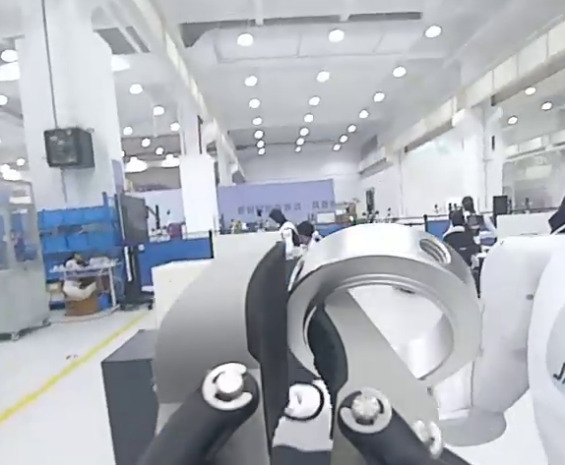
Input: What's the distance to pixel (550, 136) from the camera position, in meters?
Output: 7.786 meters.
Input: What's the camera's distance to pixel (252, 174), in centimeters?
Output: 826.7 centimeters.
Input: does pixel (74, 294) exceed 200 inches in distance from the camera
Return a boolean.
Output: True
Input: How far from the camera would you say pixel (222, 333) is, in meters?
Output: 0.098 meters.
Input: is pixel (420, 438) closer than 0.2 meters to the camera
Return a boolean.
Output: True
